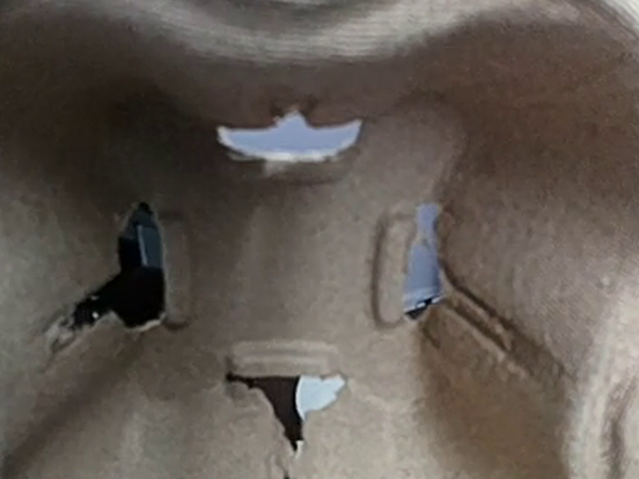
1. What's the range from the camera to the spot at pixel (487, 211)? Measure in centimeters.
9.0
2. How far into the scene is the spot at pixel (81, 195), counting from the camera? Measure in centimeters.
8.4
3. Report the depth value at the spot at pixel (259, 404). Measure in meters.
0.103
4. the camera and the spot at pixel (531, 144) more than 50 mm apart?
yes
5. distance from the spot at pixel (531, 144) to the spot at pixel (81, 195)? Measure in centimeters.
6.2
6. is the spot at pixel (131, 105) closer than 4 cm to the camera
no
